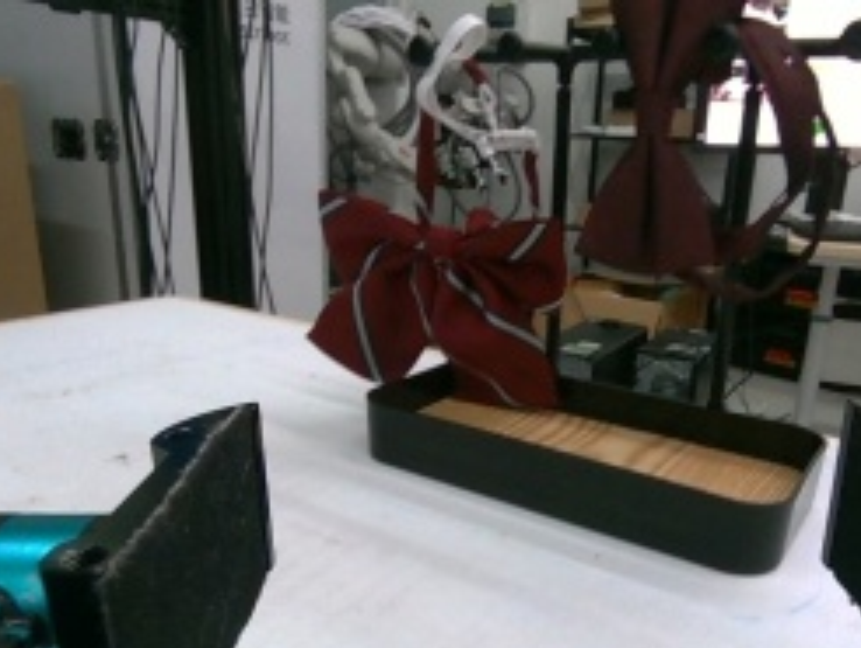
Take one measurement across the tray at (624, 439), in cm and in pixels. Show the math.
Physical size ≈ 19.2 cm
Opposite edges: (368, 416), (806, 508)
Size in the image = √((806 - 368)² + (508 - 416)²) = 448 px
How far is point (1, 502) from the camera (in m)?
0.314
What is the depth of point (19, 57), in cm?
205.2
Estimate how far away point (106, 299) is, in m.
2.173
